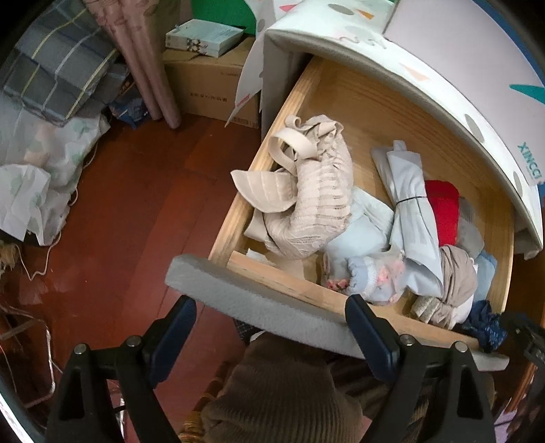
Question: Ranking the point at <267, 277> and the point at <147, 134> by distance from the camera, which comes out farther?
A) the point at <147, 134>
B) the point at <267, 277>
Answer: A

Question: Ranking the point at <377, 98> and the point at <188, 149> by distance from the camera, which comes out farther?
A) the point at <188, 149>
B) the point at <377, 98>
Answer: A

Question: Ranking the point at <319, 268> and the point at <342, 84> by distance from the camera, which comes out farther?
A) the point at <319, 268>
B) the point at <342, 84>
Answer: B

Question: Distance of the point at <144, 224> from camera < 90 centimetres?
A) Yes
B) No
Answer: A

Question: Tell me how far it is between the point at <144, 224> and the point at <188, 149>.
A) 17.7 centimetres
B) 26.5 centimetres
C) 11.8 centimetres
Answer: B

